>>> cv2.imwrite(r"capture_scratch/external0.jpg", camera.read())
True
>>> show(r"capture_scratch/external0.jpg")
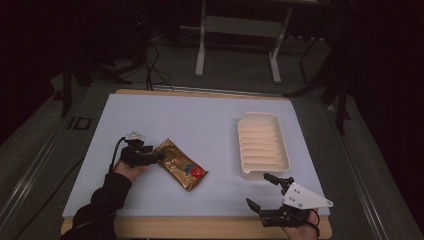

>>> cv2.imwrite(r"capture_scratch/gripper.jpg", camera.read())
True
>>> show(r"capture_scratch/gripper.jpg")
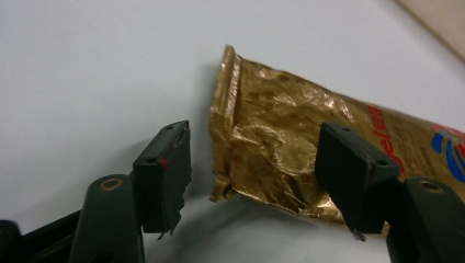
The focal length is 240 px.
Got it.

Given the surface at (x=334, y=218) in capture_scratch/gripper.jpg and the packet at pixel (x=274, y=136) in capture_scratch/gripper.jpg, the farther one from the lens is the packet at pixel (x=274, y=136) in capture_scratch/gripper.jpg.
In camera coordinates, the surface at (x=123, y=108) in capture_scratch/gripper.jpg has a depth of 12.2 cm.
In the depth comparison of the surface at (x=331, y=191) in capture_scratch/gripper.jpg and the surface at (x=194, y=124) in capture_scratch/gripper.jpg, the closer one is the surface at (x=331, y=191) in capture_scratch/gripper.jpg.
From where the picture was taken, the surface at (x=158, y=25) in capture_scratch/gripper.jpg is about 15.7 cm away.
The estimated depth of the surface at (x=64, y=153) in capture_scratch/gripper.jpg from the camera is 10.4 cm.
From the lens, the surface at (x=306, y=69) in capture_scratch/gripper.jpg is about 17.6 cm away.
